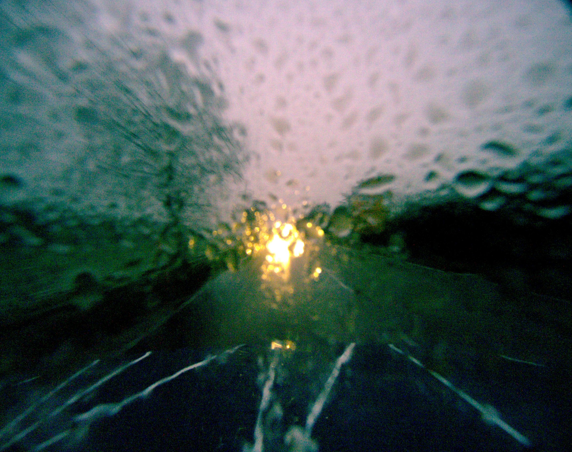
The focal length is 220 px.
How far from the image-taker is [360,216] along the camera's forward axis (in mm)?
22345

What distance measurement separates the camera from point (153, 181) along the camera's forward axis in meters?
10.5

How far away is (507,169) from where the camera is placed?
1114 centimetres

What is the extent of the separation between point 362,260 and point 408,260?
218 cm

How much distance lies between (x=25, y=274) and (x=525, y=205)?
36531mm

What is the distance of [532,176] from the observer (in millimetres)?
10461

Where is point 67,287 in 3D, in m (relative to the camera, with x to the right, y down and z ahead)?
(-14.53, 4.10, 13.96)

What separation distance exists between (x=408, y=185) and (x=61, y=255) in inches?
2231

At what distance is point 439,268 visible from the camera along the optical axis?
8.64 metres

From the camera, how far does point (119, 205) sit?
25.3ft

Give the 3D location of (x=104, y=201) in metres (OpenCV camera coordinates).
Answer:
(-6.35, -0.87, 7.48)

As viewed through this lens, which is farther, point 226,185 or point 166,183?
point 226,185

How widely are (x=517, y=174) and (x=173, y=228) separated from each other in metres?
17.2

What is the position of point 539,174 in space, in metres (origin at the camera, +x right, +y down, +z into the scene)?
(11.53, -2.31, 10.41)

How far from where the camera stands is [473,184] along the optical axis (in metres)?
14.9

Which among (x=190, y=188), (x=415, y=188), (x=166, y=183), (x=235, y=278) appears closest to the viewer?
(x=235, y=278)

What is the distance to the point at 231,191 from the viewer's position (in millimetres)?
16648

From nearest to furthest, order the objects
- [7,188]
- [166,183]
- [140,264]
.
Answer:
1. [7,188]
2. [166,183]
3. [140,264]

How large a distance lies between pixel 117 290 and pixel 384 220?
22190 millimetres

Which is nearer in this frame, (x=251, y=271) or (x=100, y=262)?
(x=251, y=271)

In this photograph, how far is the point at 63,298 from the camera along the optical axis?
10221 mm

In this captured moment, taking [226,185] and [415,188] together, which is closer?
[226,185]

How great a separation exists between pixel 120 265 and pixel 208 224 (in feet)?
50.4
